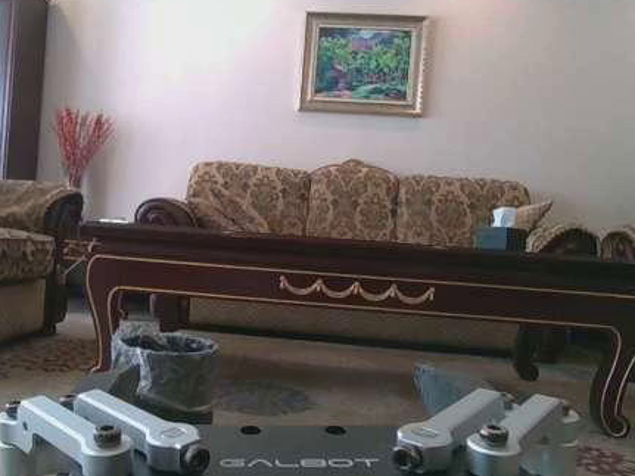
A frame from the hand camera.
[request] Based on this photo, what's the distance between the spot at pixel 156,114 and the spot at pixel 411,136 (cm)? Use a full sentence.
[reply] The actual distance between the spot at pixel 156,114 and the spot at pixel 411,136 is close to 168.5 centimetres.
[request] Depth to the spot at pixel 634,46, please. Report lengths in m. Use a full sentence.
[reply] From the lens, the spot at pixel 634,46 is about 3.798 metres away.
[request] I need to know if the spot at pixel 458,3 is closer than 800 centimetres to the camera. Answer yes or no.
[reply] yes
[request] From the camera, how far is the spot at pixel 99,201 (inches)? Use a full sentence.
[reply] The z-distance from the camera to the spot at pixel 99,201 is 148.8 inches.
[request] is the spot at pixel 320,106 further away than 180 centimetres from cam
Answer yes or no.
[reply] yes
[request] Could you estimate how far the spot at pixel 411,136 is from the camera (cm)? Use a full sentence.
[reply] From the lens, the spot at pixel 411,136 is about 379.7 centimetres away.
